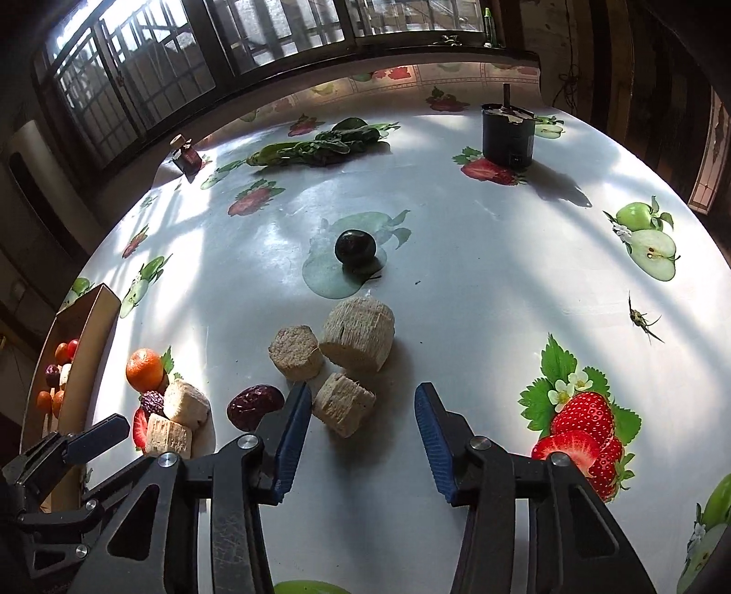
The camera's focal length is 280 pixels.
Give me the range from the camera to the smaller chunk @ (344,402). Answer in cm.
about 11.5cm
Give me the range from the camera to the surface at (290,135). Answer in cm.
about 42.5cm
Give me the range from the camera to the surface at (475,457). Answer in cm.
about 7.1cm
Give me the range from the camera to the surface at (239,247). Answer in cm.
about 23.8cm
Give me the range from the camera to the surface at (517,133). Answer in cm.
about 19.7cm
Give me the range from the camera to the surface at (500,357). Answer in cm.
about 13.1cm
